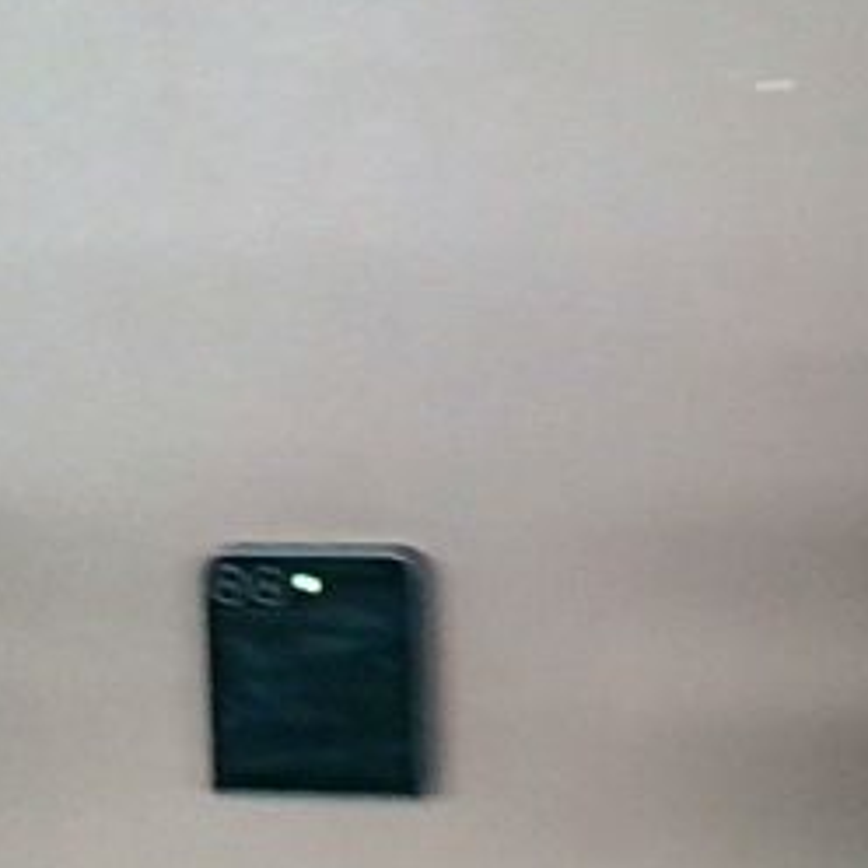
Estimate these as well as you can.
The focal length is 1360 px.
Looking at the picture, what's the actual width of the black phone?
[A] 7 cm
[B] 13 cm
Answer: [A]
